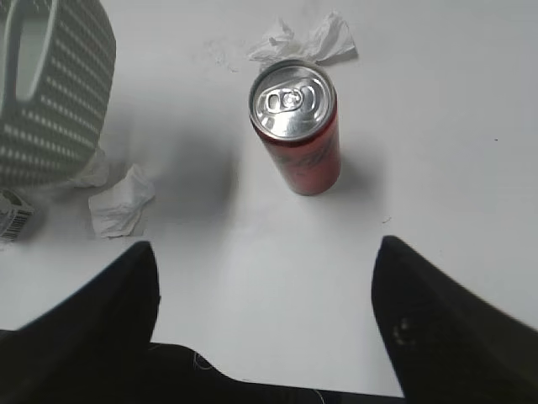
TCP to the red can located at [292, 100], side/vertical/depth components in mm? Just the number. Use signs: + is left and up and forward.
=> (-18, 17, 149)
